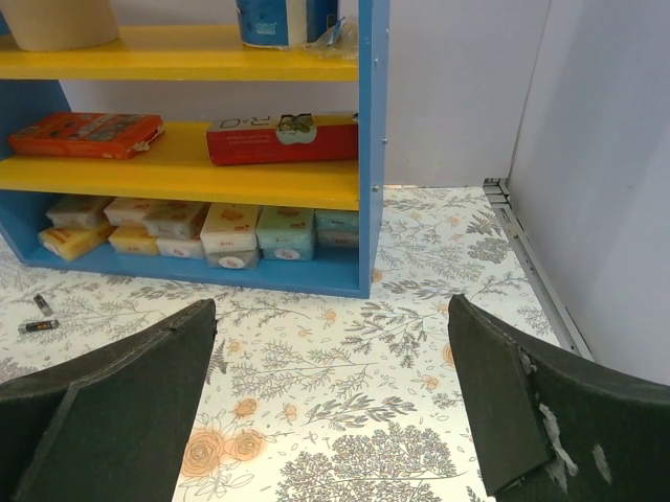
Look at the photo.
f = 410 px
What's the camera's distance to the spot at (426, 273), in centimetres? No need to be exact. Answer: 55 centimetres
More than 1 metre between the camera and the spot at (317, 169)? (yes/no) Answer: No
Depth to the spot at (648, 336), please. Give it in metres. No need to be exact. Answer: 0.39 metres
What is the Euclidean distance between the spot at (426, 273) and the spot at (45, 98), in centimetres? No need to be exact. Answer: 61 centimetres
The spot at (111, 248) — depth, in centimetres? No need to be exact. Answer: 60 centimetres
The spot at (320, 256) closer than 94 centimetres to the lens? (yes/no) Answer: Yes
